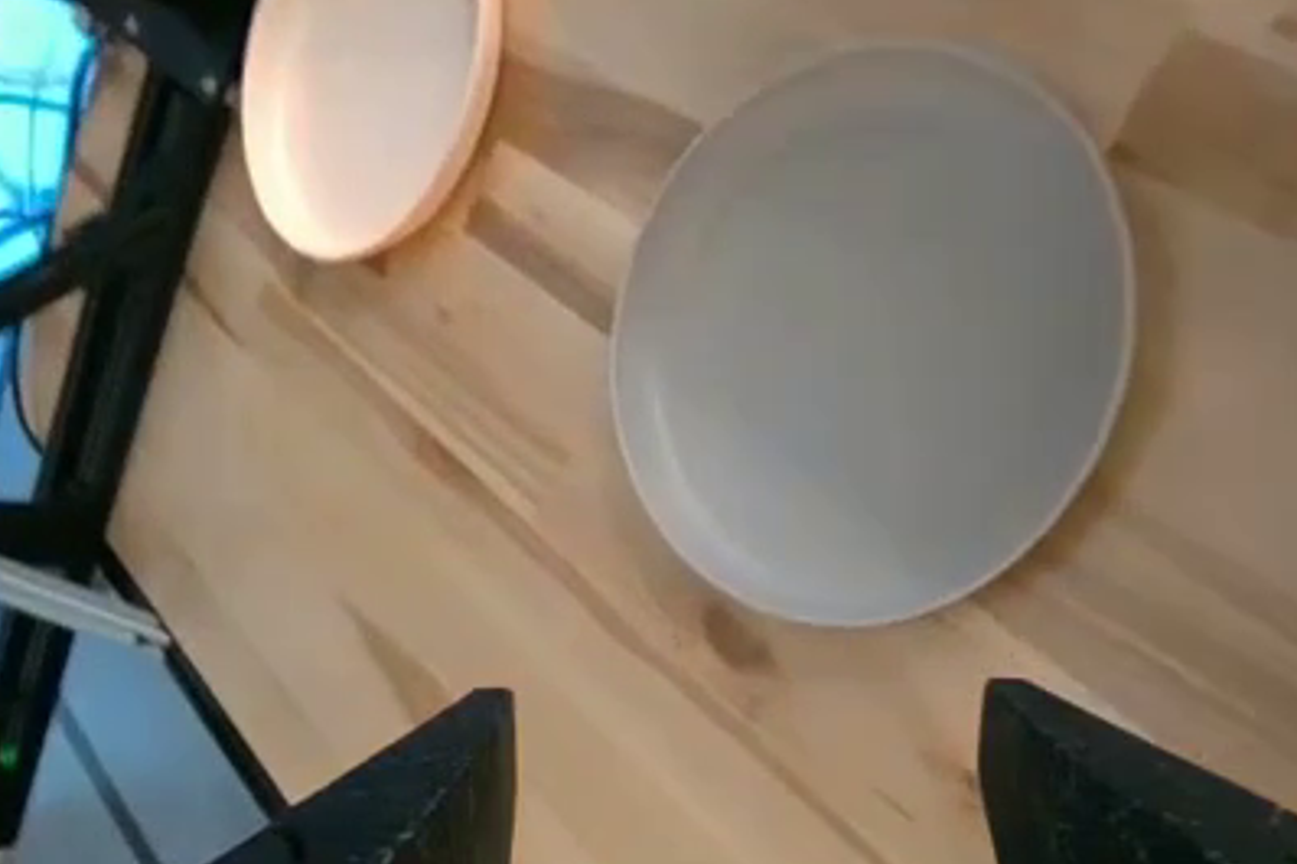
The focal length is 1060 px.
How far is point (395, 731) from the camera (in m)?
0.520
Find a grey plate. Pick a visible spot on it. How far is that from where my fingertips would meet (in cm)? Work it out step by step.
Where the fingertips would meet: at (752, 731), depth ≈ 10.9 cm
Grey plate: at (871, 321), depth ≈ 35.7 cm
Forward = object depth - fingertip depth = 35.7 - 10.9 = 24.8 cm
Right of the fingertips ≈ 6.4 cm
Down from the fingertips ≈ -9.6 cm
Distance = √(forward² + right² + down²) = √(24.8² + 6.4² + (-9.6)²) = 27.4 cm
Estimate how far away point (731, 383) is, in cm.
39.3
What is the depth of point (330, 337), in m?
0.550
